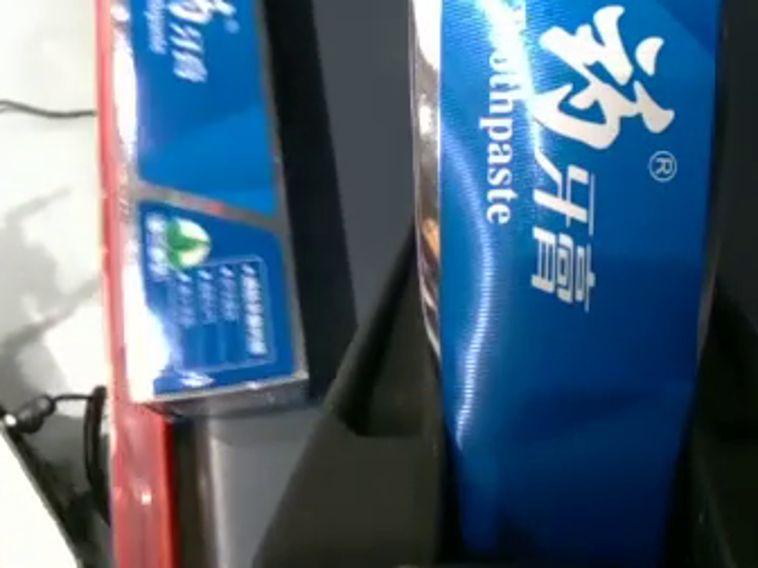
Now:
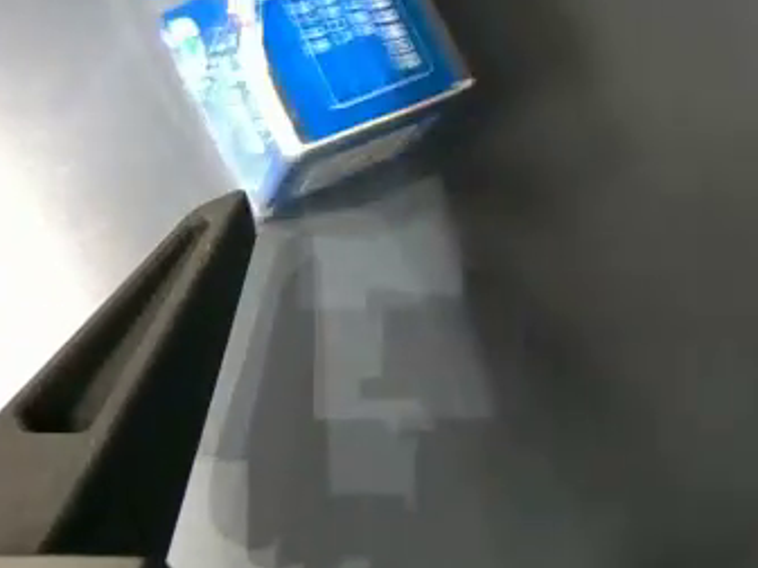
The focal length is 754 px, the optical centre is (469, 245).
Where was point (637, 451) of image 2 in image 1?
out of view
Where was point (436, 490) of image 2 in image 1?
out of view
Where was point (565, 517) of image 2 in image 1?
out of view
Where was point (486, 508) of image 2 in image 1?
out of view
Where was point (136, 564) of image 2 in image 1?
on the gripper
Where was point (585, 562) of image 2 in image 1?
out of view
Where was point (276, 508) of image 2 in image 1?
out of view
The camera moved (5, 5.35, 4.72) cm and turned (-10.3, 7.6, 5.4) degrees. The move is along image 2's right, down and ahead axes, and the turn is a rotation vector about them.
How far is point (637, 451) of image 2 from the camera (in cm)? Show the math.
Match in image 1: out of view, so can't triangulate
Depth ~ 19.4 cm
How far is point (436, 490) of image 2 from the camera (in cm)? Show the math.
Match in image 1: out of view, so can't triangulate
Depth ~ 17.3 cm
